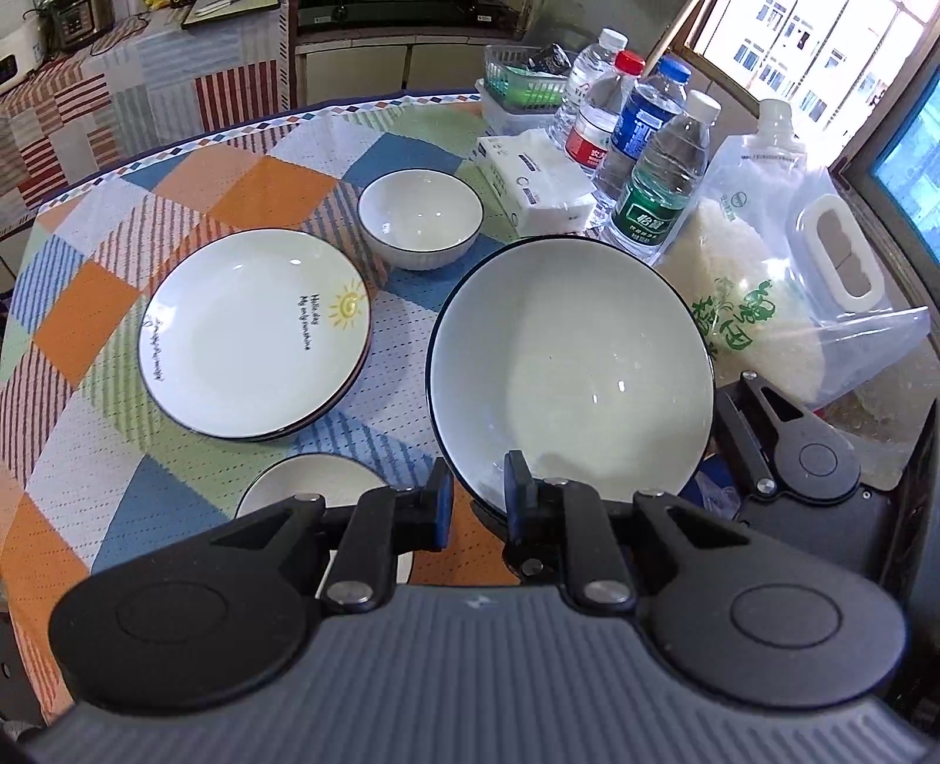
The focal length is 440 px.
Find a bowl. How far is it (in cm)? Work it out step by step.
Position in the image: (422, 218)
Edge pixels: (359, 219), (482, 219)
Size in the image = 482 - 359 = 123 px
Physical size: about 11.5 cm
Depth = focal length * physical size / size in the image = 440 * 11.5 / 123 = 41.1 cm
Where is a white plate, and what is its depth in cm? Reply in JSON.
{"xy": [256, 332], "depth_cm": 34.2}
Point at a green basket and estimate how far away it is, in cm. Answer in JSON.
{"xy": [520, 94], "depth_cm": 50.0}
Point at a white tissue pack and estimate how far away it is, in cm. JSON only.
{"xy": [546, 194], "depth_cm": 44.7}
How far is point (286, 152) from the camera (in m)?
0.489
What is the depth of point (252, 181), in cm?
45.5
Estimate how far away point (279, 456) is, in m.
0.319
